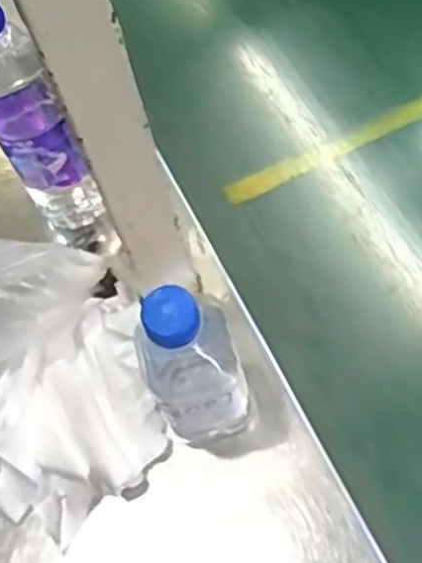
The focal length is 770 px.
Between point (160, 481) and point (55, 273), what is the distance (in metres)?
0.162

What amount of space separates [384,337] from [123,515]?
226 millimetres

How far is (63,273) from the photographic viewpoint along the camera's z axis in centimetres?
57.2

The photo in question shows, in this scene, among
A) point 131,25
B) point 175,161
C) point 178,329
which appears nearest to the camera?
point 178,329

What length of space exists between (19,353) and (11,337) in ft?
0.047

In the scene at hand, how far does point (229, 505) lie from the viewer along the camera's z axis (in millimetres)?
547

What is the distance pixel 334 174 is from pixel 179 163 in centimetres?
13.8

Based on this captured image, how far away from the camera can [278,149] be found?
0.692 m

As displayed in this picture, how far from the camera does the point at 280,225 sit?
0.652 metres

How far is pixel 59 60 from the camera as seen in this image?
1.182ft

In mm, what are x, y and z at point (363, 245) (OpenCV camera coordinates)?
(126, -30, 637)

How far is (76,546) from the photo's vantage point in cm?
55.3

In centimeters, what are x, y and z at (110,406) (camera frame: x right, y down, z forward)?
(-7.0, 8.6, 57.2)

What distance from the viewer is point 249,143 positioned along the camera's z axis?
27.54 inches

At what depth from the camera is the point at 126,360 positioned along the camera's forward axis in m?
0.581

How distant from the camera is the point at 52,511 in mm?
558

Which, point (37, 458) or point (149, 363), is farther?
point (37, 458)

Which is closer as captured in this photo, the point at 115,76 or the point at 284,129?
the point at 115,76

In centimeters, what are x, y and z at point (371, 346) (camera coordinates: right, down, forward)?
(12.3, 4.9, 59.4)

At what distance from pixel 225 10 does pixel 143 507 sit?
1.838 feet

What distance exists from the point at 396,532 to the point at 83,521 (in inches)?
8.30

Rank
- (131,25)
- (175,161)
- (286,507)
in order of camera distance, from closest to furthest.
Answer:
1. (286,507)
2. (175,161)
3. (131,25)
